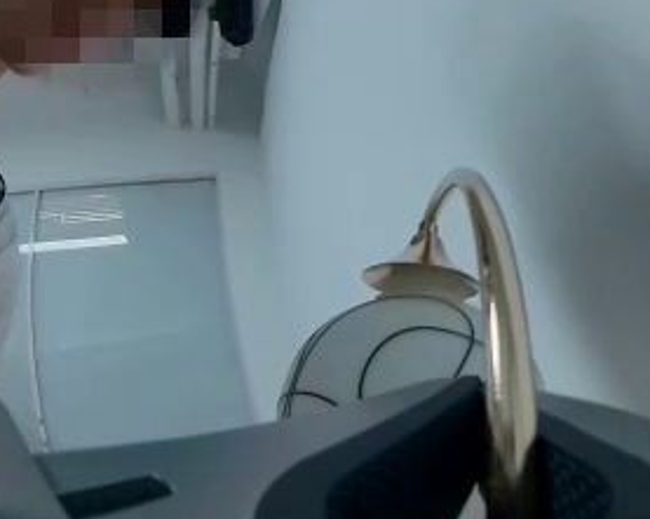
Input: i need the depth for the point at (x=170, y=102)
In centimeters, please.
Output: Roughly 213.0 cm from the viewpoint.
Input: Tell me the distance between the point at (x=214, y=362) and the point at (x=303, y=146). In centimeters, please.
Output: Somewhere around 135.3 cm.
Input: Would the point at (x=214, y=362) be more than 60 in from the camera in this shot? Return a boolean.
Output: True
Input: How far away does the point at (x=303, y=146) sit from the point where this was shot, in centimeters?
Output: The point at (x=303, y=146) sits about 114.2 cm away.
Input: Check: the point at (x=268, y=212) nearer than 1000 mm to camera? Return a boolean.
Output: False
